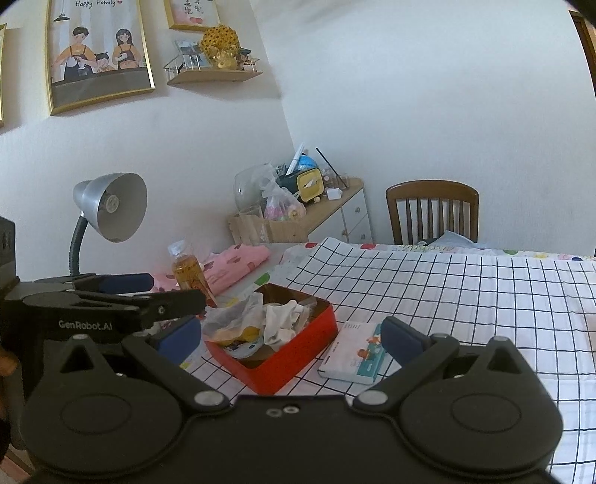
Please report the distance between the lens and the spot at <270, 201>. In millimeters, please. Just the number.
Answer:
984
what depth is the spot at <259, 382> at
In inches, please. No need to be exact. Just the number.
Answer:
14
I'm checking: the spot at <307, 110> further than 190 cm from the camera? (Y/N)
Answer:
N.
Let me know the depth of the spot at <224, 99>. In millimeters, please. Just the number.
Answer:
1028
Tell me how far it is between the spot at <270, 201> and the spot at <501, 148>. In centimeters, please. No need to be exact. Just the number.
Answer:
101
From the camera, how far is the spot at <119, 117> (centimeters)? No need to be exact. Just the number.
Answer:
68
